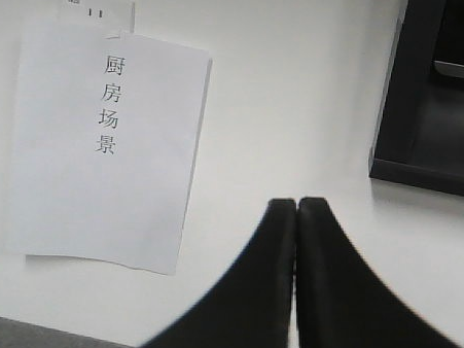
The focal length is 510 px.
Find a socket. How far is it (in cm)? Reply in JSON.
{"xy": [87, 9], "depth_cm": 58.0}
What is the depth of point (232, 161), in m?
0.603
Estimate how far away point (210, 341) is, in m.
0.063
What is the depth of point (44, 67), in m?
0.585
